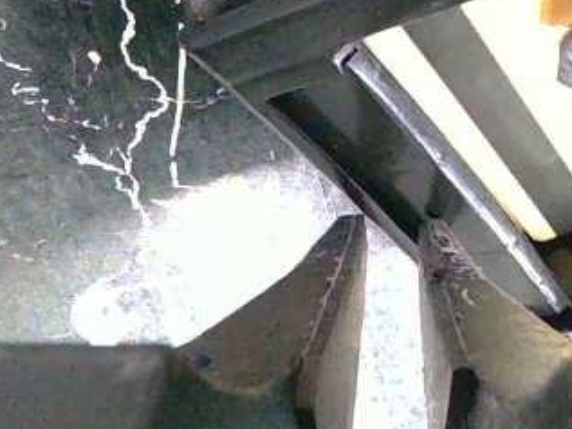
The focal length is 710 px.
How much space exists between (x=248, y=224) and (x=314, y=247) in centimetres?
5.1

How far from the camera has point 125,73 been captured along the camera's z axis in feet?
0.474

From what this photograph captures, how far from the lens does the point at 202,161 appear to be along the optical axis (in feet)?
0.524

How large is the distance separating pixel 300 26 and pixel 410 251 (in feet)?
0.203

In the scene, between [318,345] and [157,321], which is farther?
[157,321]

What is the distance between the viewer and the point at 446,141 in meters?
0.129

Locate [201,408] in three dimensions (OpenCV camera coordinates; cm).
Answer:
(-0.5, 1.1, 4.4)

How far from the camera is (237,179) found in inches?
6.49

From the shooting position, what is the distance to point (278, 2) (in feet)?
0.341

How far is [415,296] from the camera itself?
0.204 m

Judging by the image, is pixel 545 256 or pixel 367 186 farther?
pixel 545 256

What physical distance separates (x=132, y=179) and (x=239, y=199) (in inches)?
0.98

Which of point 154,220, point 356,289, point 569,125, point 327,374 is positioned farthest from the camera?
point 154,220

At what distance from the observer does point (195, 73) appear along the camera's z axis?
14.9 cm

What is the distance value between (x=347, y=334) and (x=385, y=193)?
43 millimetres

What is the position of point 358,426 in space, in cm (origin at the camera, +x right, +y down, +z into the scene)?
(2.2, 6.4, 22.0)

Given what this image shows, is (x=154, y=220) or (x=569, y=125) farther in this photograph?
(x=154, y=220)

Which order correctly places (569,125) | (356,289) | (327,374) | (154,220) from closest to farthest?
(327,374) < (356,289) < (569,125) < (154,220)

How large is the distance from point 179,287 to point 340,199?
44 millimetres

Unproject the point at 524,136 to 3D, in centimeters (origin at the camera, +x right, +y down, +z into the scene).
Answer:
(4.9, -1.6, 13.9)

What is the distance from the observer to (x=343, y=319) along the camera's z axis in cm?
9.7

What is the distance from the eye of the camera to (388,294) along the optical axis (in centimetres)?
20.0
